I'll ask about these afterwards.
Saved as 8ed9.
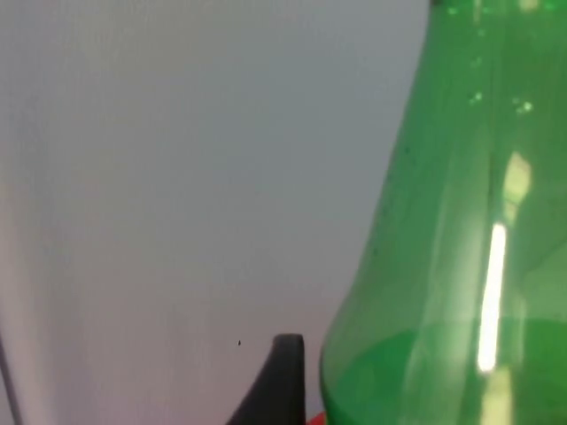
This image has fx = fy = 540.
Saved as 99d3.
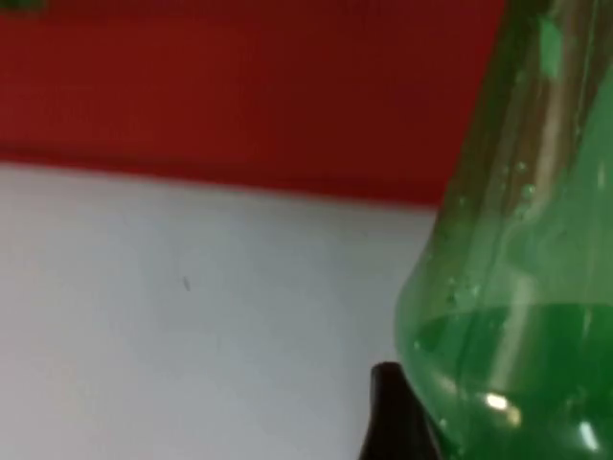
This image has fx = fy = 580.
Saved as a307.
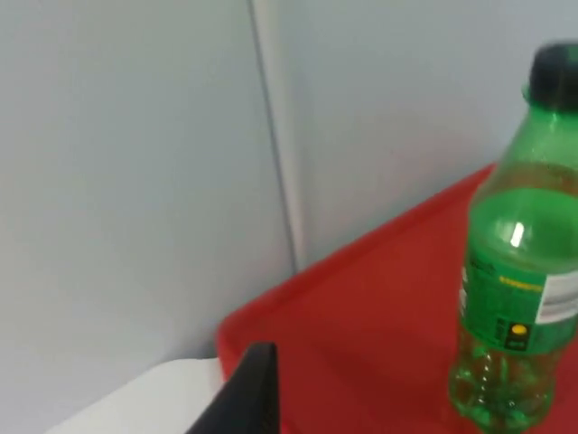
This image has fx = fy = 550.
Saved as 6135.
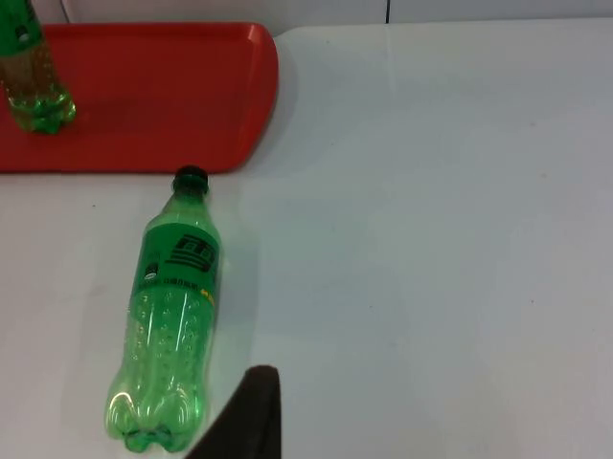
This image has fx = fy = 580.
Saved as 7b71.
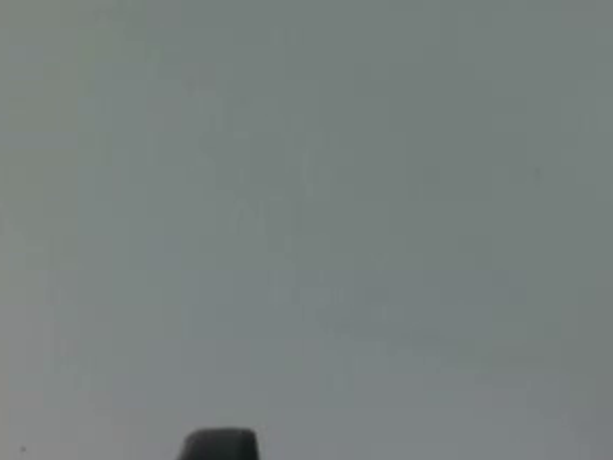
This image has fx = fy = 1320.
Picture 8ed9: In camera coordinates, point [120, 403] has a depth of 24.1cm.
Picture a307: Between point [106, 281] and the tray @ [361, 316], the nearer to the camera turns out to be point [106, 281].
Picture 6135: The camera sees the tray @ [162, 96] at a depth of 64.8cm.
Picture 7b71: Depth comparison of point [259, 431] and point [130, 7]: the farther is point [130, 7].
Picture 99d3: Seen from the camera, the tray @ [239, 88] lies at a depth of 25.0cm.
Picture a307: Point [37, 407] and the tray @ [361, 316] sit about 23.7cm from each other.
